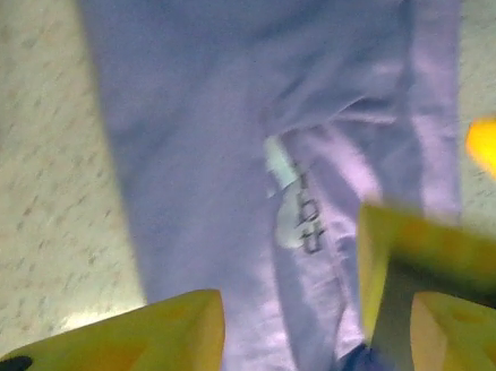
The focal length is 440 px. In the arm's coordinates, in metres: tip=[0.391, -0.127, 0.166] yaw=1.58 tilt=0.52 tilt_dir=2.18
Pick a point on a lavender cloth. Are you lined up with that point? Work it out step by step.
Lavender cloth: at (285, 11)
Spot straight below the gripper: (192, 167)
Error right in the picture ≈ 0.053 m
Error up in the picture ≈ 0.082 m
Picture right, in the arm's axes = (cos(yaw), sin(yaw)) = (cos(1.58), sin(1.58)) = (-0.009, 1.000)
Picture up, in the arm's axes = (-sin(yaw), cos(yaw)) = (-1.000, -0.009)
Move = error right × picture right + error up × picture up = 0.053 × (-0.009, 1.000) + 0.082 × (-1.000, -0.009) = (-0.082, 0.052) m
Target = tip + move = (0.391, -0.127) + (-0.082, 0.052) = (0.309, -0.075) m
Length of the move = √((-0.082)² + 0.052²) = 0.097 m
Lined up (within 0.02 m)? 0.097 ≥ 0.02, so no
